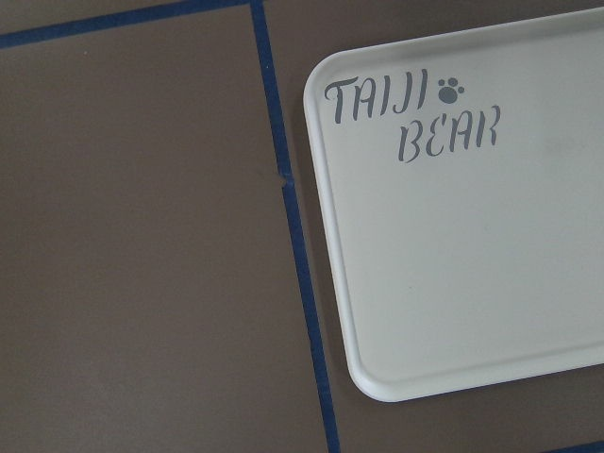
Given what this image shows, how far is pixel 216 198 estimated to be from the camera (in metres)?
0.336

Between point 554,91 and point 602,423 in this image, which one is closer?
point 554,91

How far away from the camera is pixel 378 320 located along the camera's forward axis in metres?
0.344

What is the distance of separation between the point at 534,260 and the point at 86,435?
0.383 meters

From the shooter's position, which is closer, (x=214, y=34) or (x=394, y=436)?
(x=214, y=34)

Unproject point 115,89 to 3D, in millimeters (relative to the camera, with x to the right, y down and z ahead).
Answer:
(-139, -104, 327)

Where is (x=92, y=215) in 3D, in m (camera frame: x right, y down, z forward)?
(-0.160, -0.010, 0.336)

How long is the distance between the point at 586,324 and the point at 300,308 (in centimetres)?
22.9

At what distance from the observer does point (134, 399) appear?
0.350 meters

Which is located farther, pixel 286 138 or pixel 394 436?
pixel 394 436

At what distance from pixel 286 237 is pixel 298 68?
0.418 ft

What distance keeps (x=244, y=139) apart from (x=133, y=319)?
0.165 m

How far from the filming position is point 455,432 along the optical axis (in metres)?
0.357

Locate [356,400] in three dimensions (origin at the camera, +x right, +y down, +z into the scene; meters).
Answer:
(0.043, 0.138, 0.352)

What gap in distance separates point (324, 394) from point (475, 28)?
302 millimetres

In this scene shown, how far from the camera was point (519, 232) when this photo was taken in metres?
0.341

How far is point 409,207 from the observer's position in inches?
13.28

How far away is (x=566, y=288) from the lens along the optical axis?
34.6cm

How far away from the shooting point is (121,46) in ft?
1.063

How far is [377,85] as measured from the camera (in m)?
0.328

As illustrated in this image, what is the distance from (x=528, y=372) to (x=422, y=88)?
0.780 ft
